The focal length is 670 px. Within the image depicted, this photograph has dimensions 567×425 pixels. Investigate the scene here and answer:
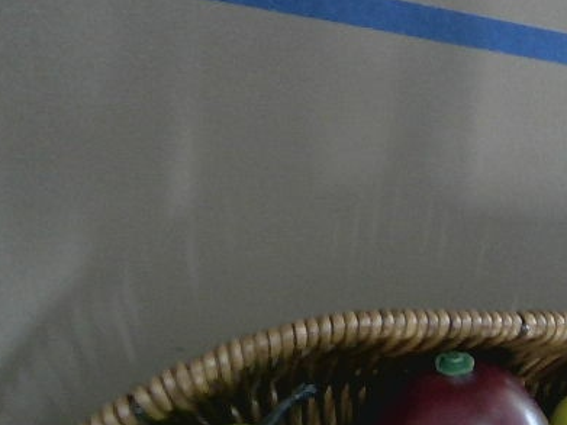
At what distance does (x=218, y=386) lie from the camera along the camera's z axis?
166 millimetres

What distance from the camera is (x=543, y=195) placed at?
0.226m

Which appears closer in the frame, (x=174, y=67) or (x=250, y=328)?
(x=174, y=67)

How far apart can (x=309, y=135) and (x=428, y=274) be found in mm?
62

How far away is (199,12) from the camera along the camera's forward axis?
177mm

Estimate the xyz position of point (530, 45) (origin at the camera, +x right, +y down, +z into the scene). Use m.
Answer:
(0.080, -0.054, 0.211)

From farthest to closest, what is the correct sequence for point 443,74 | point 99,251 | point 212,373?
1. point 443,74
2. point 99,251
3. point 212,373

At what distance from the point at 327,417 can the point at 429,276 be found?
55 mm

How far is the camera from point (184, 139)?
0.184m

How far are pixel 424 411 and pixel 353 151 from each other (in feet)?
0.246

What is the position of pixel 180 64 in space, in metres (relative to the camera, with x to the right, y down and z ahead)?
(-0.028, -0.040, 0.179)

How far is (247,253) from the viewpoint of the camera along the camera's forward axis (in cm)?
19.7

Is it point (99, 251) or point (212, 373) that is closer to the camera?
point (212, 373)

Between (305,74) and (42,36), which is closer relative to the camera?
(42,36)

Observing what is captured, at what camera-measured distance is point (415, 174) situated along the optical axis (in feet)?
0.685

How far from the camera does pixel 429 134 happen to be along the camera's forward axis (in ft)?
0.681

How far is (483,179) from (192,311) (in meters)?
0.102

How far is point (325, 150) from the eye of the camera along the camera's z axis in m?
0.198

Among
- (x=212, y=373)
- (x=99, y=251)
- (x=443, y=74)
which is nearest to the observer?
(x=212, y=373)

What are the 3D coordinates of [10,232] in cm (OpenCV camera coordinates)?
(-7.1, 0.5, 17.5)

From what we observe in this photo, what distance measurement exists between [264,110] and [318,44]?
2.5cm

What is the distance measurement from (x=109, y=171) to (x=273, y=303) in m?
0.062

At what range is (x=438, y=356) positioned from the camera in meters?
0.189
